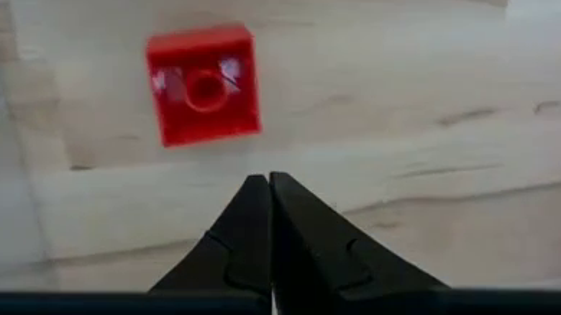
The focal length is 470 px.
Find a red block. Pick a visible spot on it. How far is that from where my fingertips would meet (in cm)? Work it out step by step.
Where the fingertips would meet: pixel (268, 192), depth ~ 11.0 cm
Red block: pixel (200, 58), depth ~ 13.7 cm
Ahead = object depth - fingertip depth = 13.7 - 11.0 = 2.7 cm
Right of the fingertips ~ -1.7 cm
Down from the fingertips ~ -3.5 cm
Distance = sqrt(ahead**2 + right**2 + down**2) = sqrt(2.7**2 + (-1.7)**2 + (-3.5)**2) = 4.7 cm
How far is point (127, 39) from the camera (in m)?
0.155
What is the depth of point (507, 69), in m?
0.178
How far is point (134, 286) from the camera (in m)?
0.195
